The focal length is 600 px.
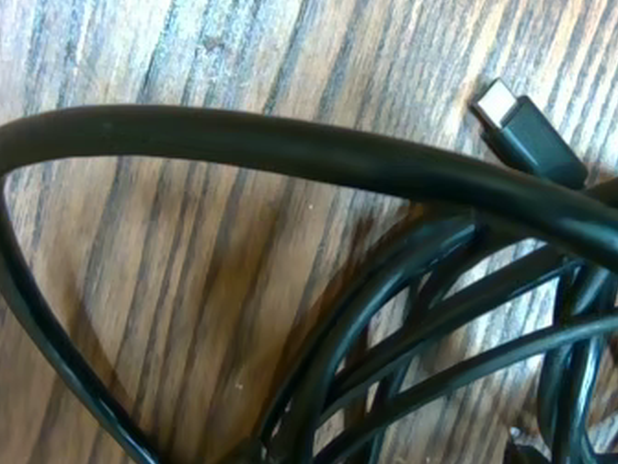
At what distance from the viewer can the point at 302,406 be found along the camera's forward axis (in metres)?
0.11

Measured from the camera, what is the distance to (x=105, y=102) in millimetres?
118

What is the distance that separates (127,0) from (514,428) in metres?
0.12

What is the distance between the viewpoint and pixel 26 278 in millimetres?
115

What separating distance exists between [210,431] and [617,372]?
0.10 metres

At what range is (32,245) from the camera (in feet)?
0.40

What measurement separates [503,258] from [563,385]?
0.101ft

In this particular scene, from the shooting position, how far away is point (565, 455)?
4.67 inches

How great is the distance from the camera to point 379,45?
120 mm

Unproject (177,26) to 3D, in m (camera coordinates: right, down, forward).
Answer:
(-0.024, -0.038, 0.117)

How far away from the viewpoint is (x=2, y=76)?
0.12 metres

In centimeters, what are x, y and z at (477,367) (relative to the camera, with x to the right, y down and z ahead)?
(3.2, 2.6, 11.0)

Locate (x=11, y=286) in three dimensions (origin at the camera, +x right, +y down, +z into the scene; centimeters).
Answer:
(-5.1, 1.0, 11.3)

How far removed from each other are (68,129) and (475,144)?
8.4 cm

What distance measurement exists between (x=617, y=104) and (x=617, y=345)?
0.186 ft

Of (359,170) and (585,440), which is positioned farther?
(585,440)

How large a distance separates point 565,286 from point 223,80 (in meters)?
0.08

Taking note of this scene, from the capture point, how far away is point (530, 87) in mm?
123

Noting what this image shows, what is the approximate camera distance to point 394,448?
0.442ft

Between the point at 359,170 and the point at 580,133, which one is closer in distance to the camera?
the point at 359,170

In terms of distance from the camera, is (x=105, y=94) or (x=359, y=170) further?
(x=105, y=94)
